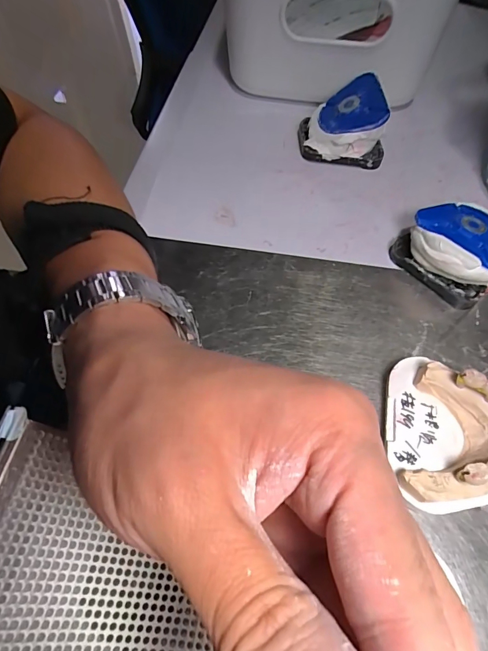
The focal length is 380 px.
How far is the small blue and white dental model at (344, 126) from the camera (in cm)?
31.6
